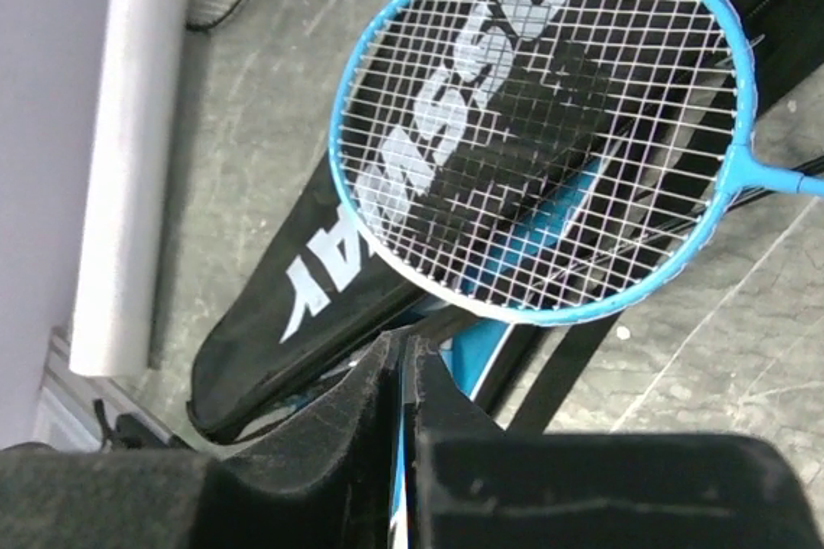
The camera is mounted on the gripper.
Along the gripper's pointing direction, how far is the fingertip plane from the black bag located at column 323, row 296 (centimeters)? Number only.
17.5
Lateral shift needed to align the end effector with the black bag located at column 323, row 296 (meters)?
0.066 to the left
